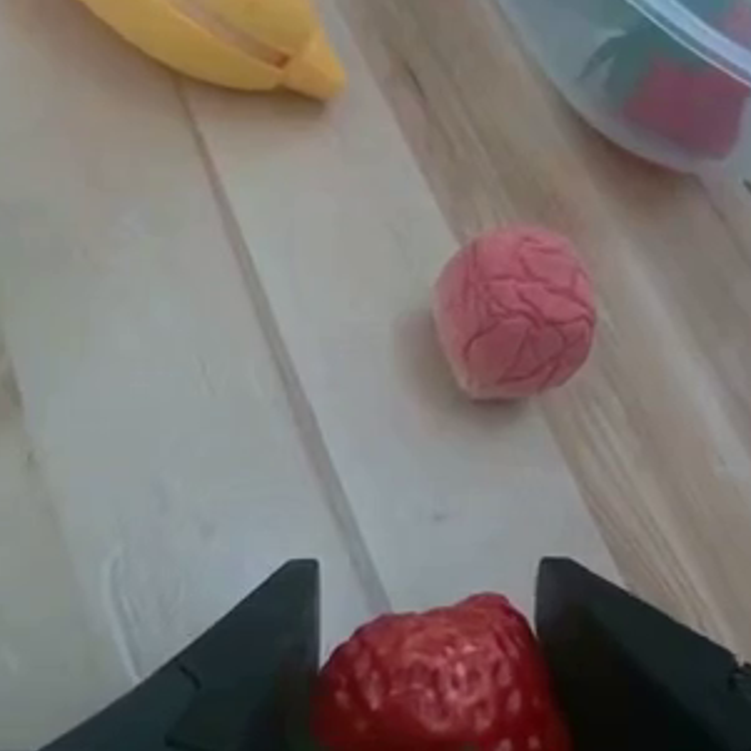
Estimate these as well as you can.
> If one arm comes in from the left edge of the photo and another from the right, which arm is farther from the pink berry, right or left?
Left
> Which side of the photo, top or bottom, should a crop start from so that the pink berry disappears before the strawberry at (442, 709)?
Top
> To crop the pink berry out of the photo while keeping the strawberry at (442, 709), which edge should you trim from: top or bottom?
Top
